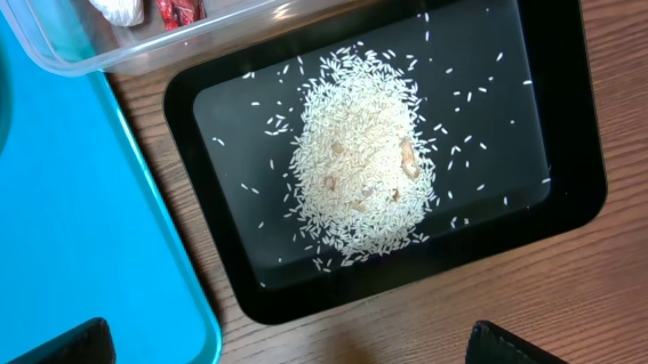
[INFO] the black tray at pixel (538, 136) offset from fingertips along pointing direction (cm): 20.9
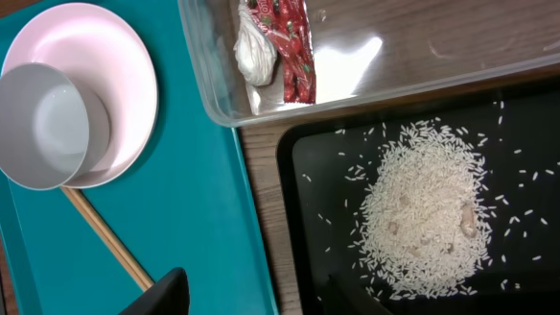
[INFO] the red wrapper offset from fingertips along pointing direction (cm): 21.7
